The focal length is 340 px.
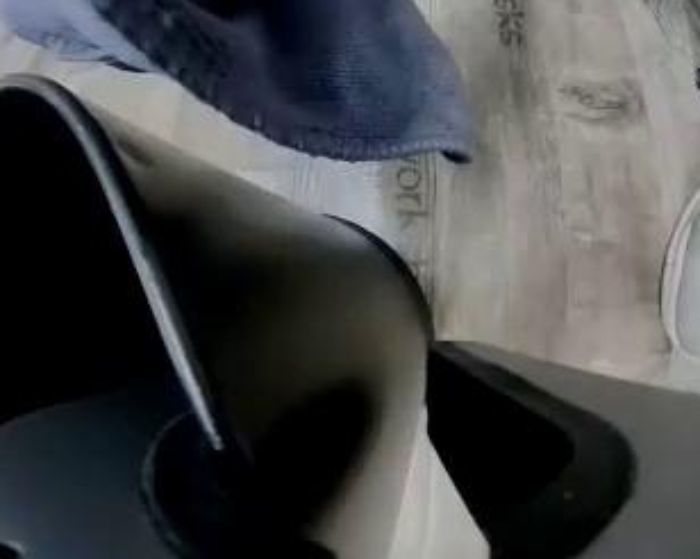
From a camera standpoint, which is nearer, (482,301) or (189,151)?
(482,301)

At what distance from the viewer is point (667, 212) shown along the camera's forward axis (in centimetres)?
22.0

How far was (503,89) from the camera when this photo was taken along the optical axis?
253mm

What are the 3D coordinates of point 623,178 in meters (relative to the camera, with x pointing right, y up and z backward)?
(0.231, 0.072, -0.229)

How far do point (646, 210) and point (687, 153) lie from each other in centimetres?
7.4

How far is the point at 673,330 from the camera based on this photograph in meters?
0.209

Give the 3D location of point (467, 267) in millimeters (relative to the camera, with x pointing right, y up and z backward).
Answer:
(94, 7, -269)

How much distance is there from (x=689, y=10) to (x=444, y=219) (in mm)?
372

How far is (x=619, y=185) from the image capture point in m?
0.231

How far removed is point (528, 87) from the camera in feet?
0.809

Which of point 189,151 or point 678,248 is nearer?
point 678,248

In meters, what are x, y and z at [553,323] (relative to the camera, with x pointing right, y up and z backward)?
(0.158, -0.042, -0.252)

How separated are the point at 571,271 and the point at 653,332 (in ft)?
0.296

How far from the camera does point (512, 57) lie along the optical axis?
0.815ft

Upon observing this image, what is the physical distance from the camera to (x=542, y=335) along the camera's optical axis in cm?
25.5

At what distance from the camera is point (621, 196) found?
0.757 ft

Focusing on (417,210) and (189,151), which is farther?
(189,151)

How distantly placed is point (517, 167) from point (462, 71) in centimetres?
10.5

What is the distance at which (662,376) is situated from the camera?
22.7cm

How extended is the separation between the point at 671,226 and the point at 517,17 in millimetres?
247

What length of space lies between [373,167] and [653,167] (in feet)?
0.827
